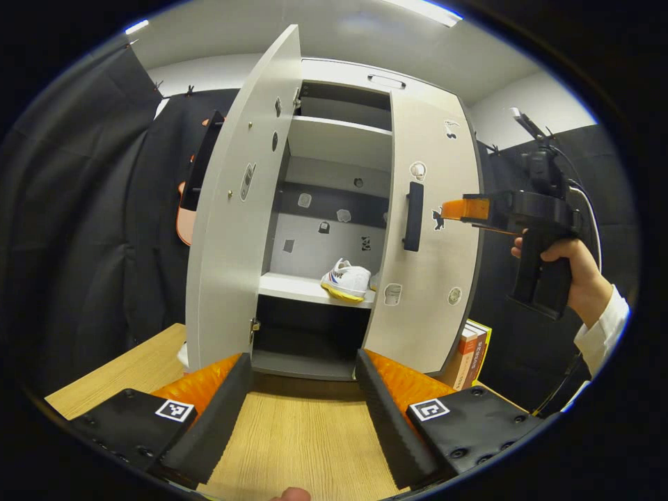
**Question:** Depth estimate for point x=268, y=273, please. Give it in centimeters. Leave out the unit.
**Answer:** 62.8

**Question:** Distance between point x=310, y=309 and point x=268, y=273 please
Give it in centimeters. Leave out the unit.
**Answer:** 23.9

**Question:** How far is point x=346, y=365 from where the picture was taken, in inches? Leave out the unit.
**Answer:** 21.6

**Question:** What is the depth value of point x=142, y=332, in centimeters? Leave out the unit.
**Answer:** 66.2

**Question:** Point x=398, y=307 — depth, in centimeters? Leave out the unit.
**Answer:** 43.5

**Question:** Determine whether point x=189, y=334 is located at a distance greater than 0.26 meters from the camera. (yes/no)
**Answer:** No.

